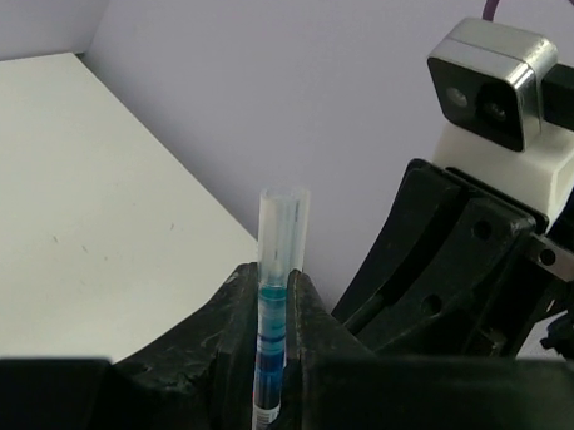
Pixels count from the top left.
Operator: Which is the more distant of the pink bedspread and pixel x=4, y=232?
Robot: There isn't a pink bedspread in this view.
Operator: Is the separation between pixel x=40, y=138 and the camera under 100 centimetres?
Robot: yes
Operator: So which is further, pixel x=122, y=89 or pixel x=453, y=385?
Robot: pixel x=122, y=89
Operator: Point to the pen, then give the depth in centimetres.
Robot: x=277, y=235, 14.0 centimetres
